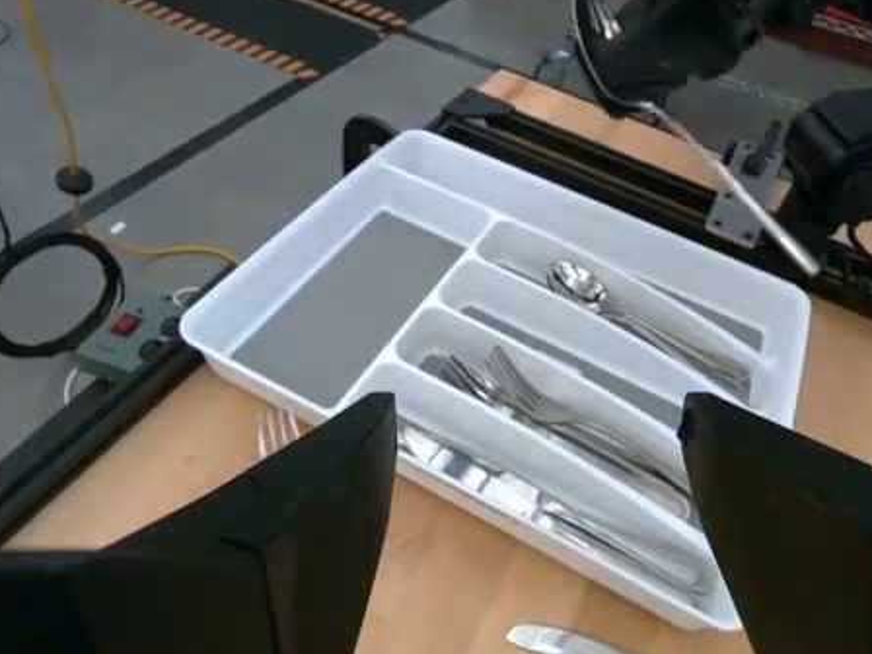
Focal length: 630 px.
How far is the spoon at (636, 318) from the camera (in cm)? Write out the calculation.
Actual span ~ 18.5 cm
Edges: (549, 268), (750, 383)
Apparent span = sqrt((750 - 549)**2 + (383 - 268)**2) = 232 px
Depth = focal length * actual span / apparent span = 630 * 18.5 / 232 = 50.2 cm
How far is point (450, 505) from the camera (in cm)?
40.2
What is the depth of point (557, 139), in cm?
67.2
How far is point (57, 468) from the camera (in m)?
0.367
